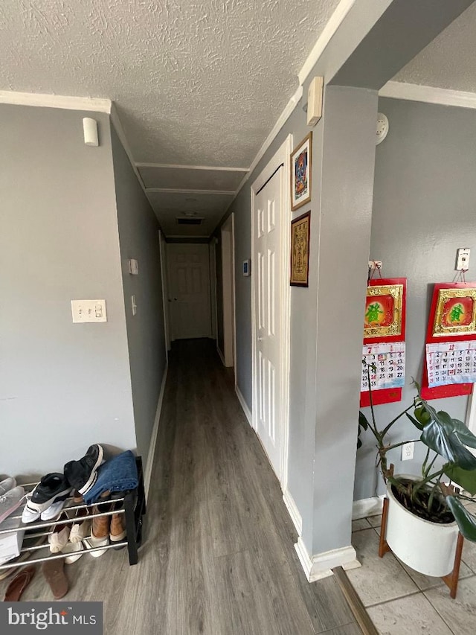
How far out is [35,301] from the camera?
132 centimetres

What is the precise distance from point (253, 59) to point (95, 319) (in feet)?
4.32

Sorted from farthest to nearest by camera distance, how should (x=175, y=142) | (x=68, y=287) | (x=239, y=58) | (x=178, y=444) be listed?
(x=178, y=444)
(x=175, y=142)
(x=68, y=287)
(x=239, y=58)

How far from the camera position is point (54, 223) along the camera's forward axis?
4.21ft

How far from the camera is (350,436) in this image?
45.1 inches

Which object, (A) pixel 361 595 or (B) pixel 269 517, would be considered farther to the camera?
(B) pixel 269 517

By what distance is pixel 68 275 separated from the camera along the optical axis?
132 centimetres

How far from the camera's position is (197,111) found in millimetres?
1334

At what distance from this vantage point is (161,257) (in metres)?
4.00

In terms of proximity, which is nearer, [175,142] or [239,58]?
[239,58]

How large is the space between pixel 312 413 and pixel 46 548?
1.55 metres

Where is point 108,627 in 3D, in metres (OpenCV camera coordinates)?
(-0.51, 1.22, 1.04)

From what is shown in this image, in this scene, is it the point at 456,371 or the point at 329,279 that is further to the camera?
the point at 456,371

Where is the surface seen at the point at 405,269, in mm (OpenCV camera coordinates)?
(828, -235, 1312)

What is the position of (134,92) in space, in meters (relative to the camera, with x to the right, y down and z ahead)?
(-0.46, -1.01, 1.19)

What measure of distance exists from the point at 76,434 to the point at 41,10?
1.71m

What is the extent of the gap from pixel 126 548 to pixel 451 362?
76.9 inches

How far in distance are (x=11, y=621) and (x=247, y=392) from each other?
6.29ft

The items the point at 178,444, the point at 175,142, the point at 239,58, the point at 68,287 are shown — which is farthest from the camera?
the point at 178,444

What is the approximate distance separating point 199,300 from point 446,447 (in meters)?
4.96

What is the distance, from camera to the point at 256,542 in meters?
1.38

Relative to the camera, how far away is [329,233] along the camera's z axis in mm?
1003

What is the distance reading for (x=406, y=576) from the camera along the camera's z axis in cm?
120
